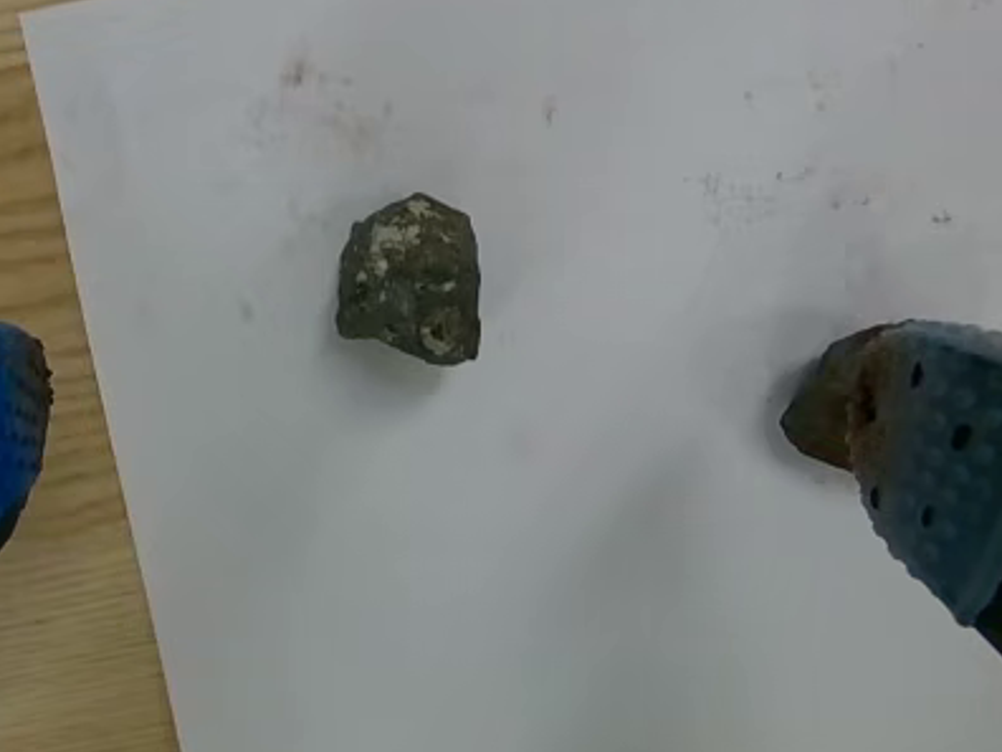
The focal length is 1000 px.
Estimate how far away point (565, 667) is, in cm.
17.5
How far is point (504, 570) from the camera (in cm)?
17.3
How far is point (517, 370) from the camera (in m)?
0.17
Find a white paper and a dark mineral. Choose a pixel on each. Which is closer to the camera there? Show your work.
White paper: at (552, 672), depth ~ 17.6 cm
Dark mineral: at (406, 277), depth ~ 15.3 cm
Compare the depths: 15.3 < 17.6
Closer: dark mineral
